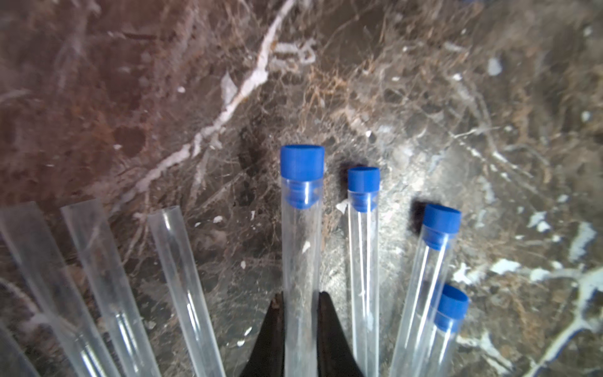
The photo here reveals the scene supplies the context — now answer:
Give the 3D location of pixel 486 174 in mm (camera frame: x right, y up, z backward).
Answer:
(102, 5, -113)

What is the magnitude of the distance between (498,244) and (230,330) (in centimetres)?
16.4

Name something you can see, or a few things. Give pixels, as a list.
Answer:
- clear test tube (300, 247)
- blue stopper (302, 162)

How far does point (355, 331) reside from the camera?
5.09 inches

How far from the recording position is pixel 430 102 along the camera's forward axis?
0.11 meters

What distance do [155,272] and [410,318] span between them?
6.06 inches

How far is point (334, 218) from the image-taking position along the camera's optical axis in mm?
119

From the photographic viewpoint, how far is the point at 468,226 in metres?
0.12

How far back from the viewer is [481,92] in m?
0.11

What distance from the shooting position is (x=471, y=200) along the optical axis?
0.379 feet

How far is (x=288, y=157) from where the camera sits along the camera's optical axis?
0.08 metres

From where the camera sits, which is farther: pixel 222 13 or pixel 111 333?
pixel 111 333

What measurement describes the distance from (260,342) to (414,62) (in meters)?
0.13

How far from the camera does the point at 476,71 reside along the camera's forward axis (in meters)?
0.10

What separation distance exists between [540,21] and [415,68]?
6.1cm

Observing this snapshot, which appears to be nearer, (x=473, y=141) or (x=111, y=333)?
(x=473, y=141)

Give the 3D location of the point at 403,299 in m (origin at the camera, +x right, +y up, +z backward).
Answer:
(0.063, -0.064, -0.125)
